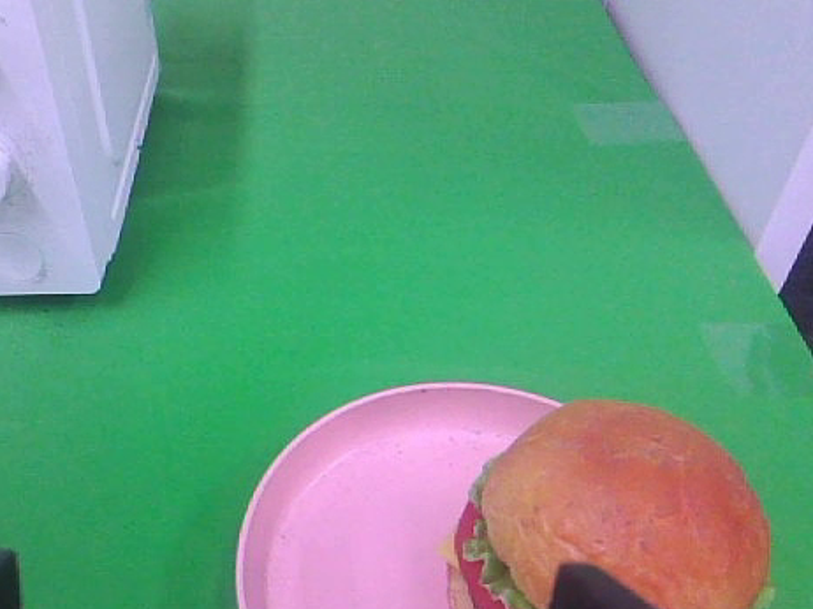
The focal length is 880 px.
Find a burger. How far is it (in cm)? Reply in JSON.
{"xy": [616, 507], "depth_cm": 31.5}
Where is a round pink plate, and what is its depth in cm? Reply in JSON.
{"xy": [363, 560], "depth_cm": 40.8}
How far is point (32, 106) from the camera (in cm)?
43.6
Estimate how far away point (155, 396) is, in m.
0.489
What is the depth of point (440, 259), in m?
0.557
